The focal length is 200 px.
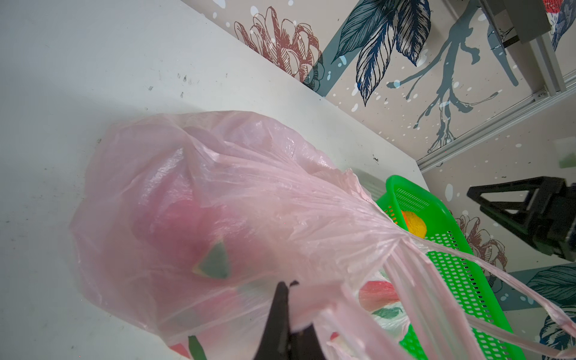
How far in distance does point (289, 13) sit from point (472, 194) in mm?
500

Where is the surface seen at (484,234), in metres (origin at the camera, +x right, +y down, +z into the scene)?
(0.651, 0.181, 0.664)

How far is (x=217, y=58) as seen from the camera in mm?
410

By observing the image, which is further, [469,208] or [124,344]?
[469,208]

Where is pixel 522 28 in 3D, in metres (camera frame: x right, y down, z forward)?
(0.416, -0.243, 0.356)

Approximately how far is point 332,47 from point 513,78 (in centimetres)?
57.1

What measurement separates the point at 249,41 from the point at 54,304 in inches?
21.47

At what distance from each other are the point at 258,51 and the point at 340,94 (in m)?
0.275

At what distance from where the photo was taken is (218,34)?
45.1 centimetres

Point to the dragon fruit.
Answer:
[193,230]

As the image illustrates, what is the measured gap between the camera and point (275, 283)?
15.5 centimetres

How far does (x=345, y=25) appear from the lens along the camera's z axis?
1.631ft

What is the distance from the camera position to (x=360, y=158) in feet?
1.866

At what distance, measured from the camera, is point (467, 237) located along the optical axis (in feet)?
2.305

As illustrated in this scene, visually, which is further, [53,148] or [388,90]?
[388,90]

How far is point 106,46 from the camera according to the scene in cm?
27.9

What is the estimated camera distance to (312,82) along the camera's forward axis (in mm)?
601

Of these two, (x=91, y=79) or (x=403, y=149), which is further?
(x=403, y=149)
